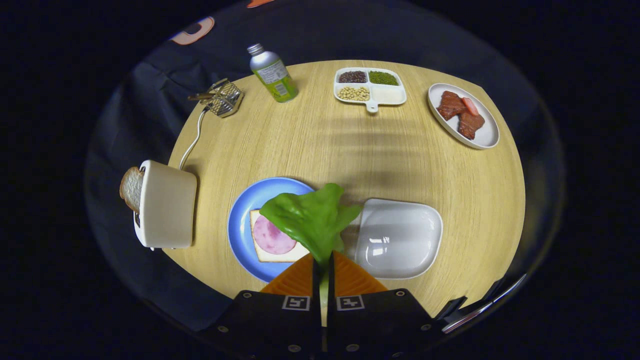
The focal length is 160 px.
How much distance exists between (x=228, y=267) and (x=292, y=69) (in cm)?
65.0

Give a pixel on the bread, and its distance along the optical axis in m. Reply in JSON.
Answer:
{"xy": [275, 257], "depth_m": 0.244}

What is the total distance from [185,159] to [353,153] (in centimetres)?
51.5

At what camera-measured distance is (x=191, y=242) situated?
0.297 meters

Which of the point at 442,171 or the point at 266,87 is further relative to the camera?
the point at 266,87

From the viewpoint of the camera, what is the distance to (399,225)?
0.757 feet

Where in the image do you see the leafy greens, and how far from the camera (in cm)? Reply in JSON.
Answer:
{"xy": [311, 219], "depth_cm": 14.4}

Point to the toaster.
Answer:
(168,205)

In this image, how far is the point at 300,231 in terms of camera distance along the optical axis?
0.436ft

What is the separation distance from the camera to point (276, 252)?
0.242 metres

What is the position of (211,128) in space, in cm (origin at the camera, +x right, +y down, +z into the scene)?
(-34.7, -20.3, 38.6)

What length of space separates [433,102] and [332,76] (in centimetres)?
26.5

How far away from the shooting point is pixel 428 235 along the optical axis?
0.215 meters

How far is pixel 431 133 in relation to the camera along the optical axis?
0.252 metres

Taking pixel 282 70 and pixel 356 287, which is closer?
pixel 356 287

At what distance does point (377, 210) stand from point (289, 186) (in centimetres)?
14.8

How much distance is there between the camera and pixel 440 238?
0.204 meters

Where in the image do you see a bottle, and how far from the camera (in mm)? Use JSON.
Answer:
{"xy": [272, 74], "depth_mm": 239}

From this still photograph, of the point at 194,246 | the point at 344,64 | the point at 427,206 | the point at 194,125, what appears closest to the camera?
the point at 427,206

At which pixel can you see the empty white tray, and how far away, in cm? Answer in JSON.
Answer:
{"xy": [400, 240], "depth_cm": 22.6}

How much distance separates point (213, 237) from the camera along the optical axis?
299 millimetres

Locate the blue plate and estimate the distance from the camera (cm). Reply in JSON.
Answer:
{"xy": [239, 219], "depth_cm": 27.3}

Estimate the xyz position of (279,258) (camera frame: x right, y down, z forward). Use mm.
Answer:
(-76, 139, 242)
